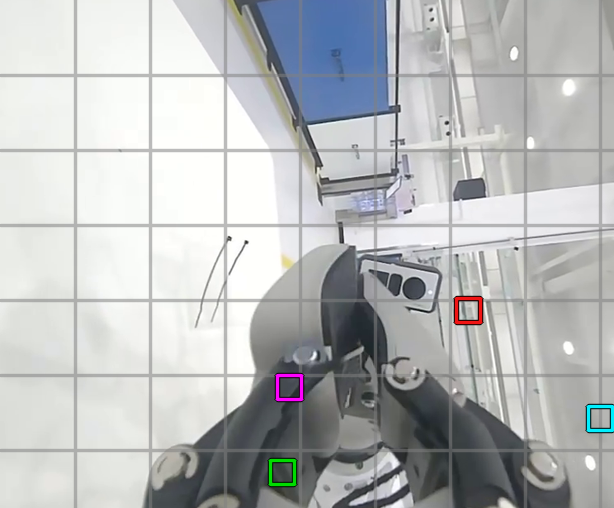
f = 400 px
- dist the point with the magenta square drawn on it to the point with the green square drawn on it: 2 cm
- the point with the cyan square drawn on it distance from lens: 331 cm
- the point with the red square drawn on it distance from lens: 493 cm
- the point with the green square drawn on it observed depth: 8 cm
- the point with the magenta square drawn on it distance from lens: 8 cm
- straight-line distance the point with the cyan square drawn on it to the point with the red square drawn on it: 196 cm
